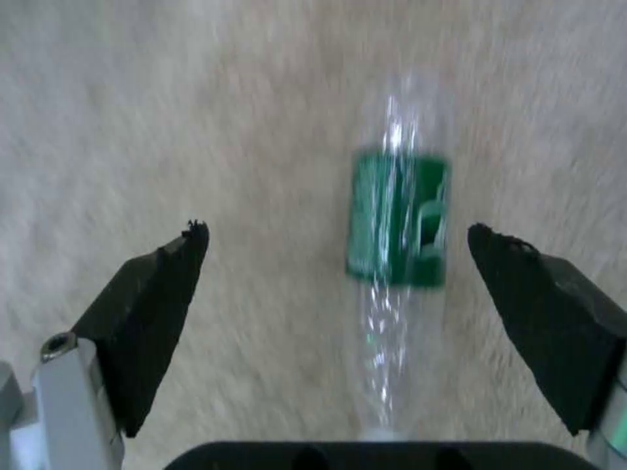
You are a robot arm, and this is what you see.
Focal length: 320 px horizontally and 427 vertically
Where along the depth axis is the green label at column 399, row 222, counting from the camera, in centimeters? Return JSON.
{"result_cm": 15}
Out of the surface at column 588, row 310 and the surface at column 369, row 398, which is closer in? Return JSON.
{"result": "surface at column 588, row 310"}
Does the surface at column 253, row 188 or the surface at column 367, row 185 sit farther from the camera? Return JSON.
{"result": "surface at column 253, row 188"}
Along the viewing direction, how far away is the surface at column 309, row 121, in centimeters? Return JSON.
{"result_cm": 23}
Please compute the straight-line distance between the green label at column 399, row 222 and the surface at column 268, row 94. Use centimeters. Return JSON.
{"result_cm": 13}
